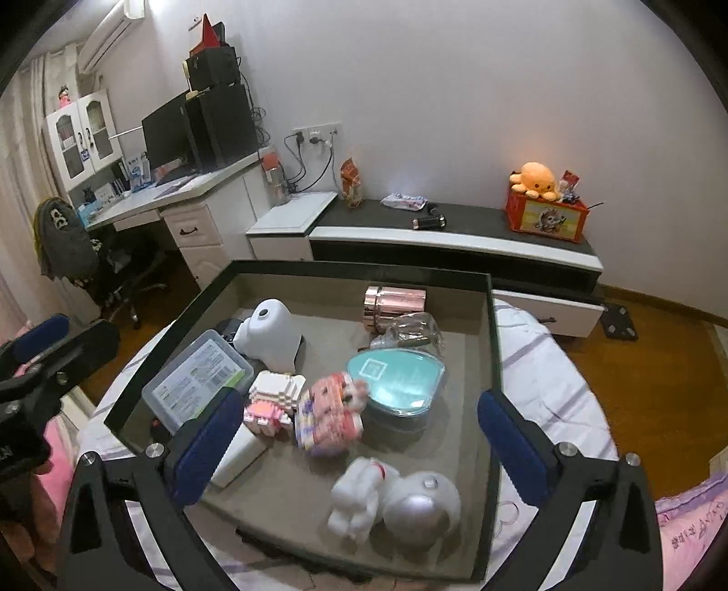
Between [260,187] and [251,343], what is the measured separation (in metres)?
1.19

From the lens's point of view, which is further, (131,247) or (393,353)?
(131,247)

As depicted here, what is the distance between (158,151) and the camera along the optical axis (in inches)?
44.21

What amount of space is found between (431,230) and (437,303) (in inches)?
32.45

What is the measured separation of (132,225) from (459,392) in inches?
61.37

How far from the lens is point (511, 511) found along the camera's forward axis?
13.7 cm

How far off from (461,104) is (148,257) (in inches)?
79.21

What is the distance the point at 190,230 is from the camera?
977mm

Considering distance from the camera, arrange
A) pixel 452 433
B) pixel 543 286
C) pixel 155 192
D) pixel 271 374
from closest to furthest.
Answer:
pixel 452 433
pixel 271 374
pixel 543 286
pixel 155 192

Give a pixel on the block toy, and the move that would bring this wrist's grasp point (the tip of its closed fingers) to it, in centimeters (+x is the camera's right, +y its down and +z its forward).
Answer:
[330, 412], offset (-1.9, 2.6, 3.7)

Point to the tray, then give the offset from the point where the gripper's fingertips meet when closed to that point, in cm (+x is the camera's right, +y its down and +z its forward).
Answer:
[494,364], offset (9.1, -0.1, 4.4)

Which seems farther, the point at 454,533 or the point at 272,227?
the point at 272,227

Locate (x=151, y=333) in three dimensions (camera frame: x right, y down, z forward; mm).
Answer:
(-1276, 132, 1384)

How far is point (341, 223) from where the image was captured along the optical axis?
111.7 cm

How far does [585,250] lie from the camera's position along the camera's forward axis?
834 mm

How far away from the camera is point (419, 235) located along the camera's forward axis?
98.1 centimetres

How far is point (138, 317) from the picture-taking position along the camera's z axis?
4.724 feet

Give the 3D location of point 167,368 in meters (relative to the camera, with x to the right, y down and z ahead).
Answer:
(-0.151, 0.045, 0.181)

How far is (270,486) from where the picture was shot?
0.17 meters
